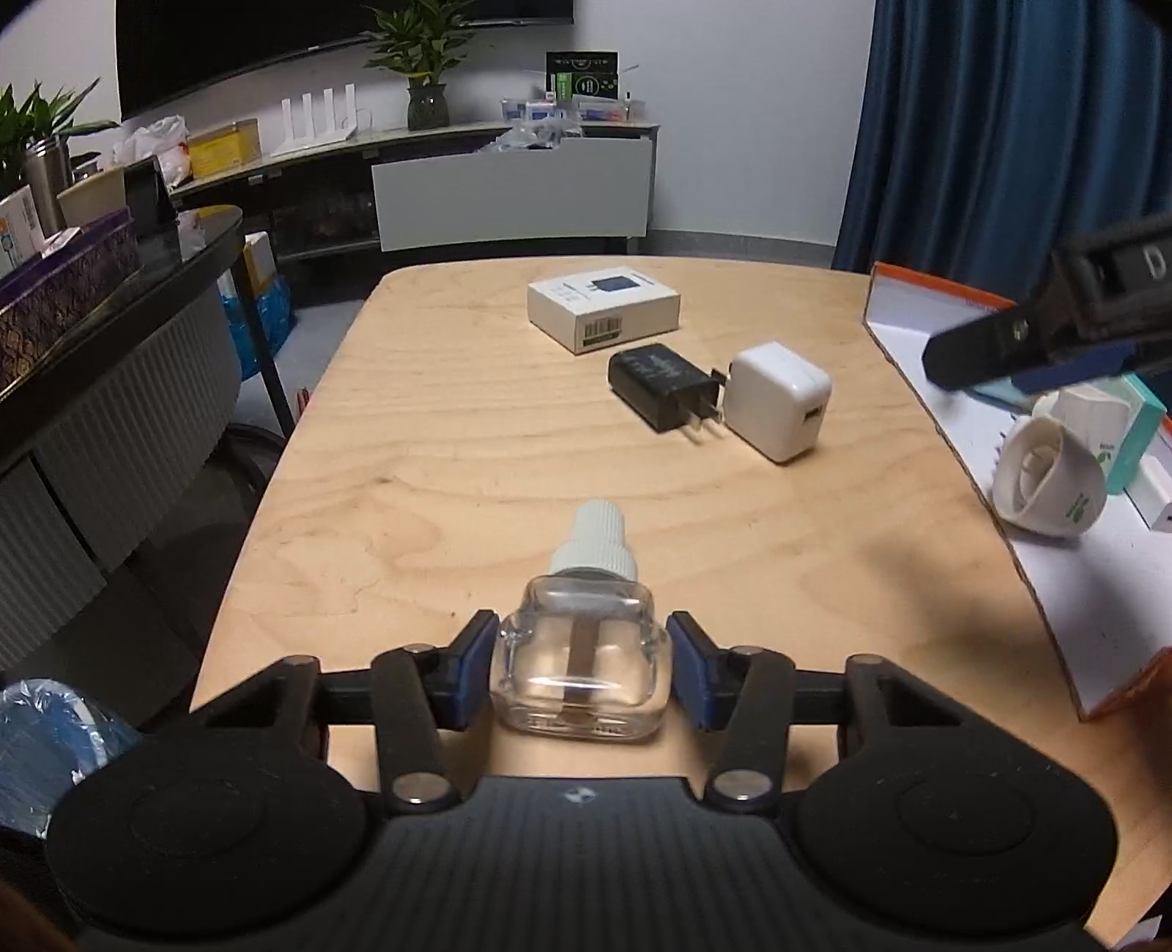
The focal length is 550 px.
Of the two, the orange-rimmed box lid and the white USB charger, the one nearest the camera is the white USB charger.
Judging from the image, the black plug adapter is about 5.9cm long.
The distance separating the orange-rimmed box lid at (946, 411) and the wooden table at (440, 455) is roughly 28.9cm.
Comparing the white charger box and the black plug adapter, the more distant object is the white charger box.
